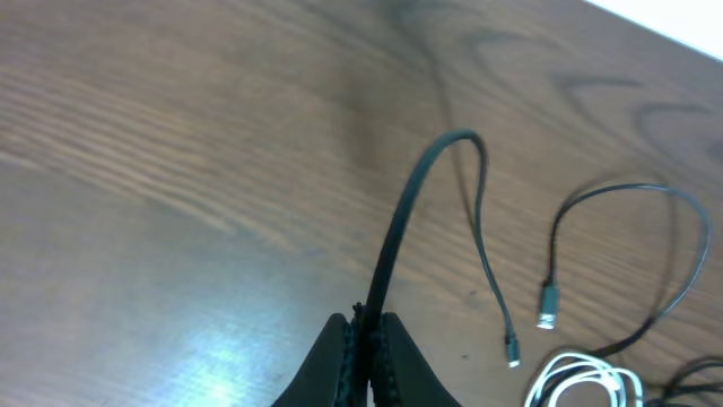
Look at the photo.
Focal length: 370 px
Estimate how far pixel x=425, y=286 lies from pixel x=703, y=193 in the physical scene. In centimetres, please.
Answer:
roughly 33.5 centimetres
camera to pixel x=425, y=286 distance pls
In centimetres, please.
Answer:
roughly 34.4 centimetres
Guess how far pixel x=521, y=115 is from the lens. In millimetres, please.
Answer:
roughly 374 millimetres
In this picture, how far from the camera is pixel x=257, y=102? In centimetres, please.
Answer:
roughly 33.3 centimetres
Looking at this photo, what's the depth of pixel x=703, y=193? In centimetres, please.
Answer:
roughly 40.2 centimetres
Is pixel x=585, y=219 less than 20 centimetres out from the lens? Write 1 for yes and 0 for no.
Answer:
0
